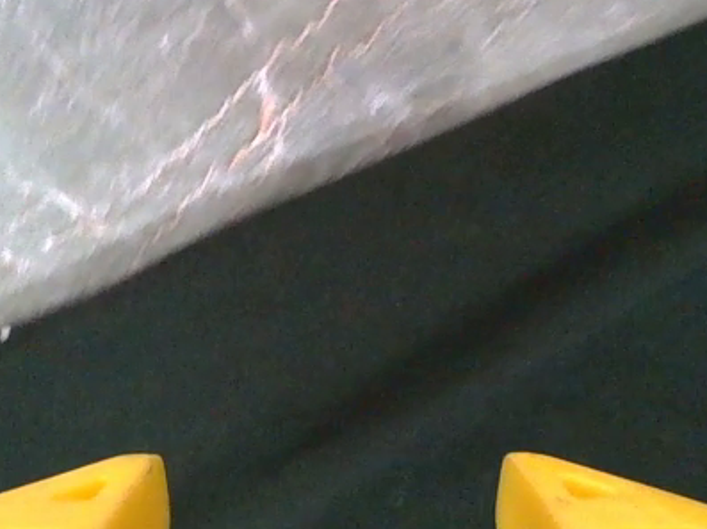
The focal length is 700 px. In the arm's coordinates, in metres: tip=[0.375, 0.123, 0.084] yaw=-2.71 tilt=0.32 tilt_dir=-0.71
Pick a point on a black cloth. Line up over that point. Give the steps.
Black cloth: pixel (631, 275)
Spot straight below the gripper: (373, 329)
Error right in the picture: about 0.056 m
Error up in the picture: about 0.014 m
Picture right, in the arm's axes = (cos(yaw), sin(yaw)) = (cos(-2.71), sin(-2.71)) = (-0.908, -0.418)
Picture up, in the arm's axes = (-sin(yaw), cos(yaw)) = (0.418, -0.908)
Move = error right * picture right + error up * picture up = 0.056 * (-0.908, -0.418) + 0.014 * (0.418, -0.908) = (-0.045, -0.036) m
Goal = tip + move = (0.375, 0.123) + (-0.045, -0.036) = (0.330, 0.087) m
Length of the move = sqrt((-0.045)^2 + (-0.036)^2) = 0.058 m
Lined up before the move (within 0.02 m)? 0.058 >= 0.02, so no
